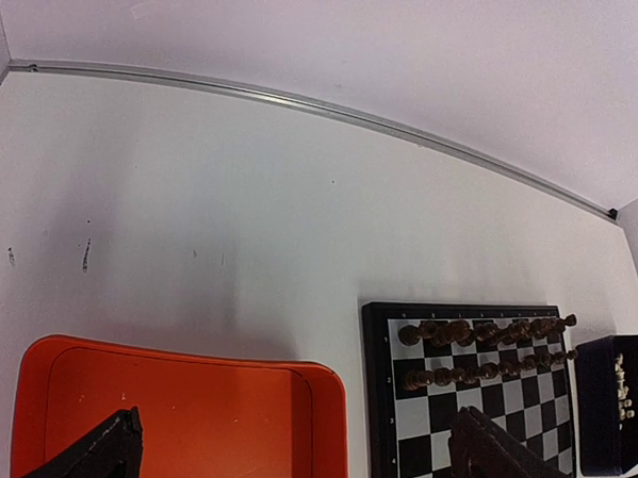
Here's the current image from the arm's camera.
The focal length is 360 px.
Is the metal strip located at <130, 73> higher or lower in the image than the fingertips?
Higher

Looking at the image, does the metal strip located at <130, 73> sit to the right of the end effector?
No

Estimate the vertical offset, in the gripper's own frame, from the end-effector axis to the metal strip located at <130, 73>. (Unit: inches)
Up 4.6 inches

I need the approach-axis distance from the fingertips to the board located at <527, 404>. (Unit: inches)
About 5.4 inches

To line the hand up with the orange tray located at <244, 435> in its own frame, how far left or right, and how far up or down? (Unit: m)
Left 0.035 metres, down 0.119 metres

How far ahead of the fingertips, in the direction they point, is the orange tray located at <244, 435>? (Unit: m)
About 0.084 metres

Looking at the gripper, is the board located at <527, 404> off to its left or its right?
Right

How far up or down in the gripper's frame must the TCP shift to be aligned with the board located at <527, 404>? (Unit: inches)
Down 7.0 inches

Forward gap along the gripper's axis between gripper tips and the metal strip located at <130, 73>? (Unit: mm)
About 313 millimetres

